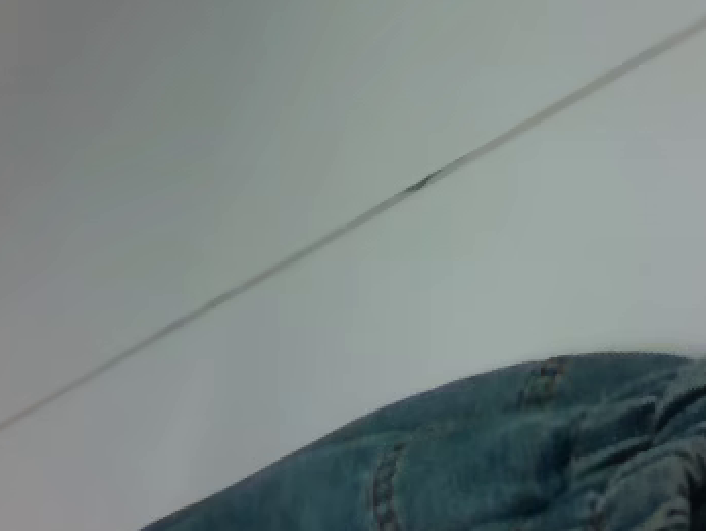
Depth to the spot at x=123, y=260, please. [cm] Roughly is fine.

~59 centimetres.

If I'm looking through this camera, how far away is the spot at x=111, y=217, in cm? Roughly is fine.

~63 centimetres.

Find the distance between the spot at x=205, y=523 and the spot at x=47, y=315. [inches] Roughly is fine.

~11 inches.

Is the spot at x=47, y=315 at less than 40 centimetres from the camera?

No.

